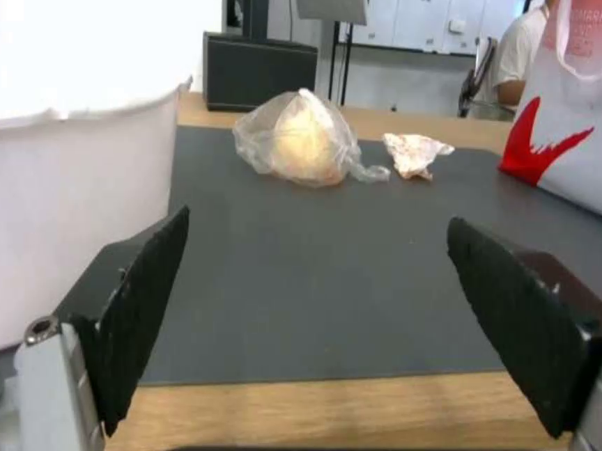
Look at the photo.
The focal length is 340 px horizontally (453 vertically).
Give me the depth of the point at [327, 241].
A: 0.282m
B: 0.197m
A
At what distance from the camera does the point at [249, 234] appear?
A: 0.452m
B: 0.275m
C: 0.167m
B
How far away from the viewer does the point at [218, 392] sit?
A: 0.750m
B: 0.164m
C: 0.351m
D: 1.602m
B
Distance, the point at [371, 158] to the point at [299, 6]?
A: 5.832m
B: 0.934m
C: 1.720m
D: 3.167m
C
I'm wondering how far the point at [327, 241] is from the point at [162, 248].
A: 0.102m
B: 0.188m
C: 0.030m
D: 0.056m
B
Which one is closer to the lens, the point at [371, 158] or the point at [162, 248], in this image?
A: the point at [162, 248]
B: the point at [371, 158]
A
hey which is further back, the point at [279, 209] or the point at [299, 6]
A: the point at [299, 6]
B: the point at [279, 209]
A
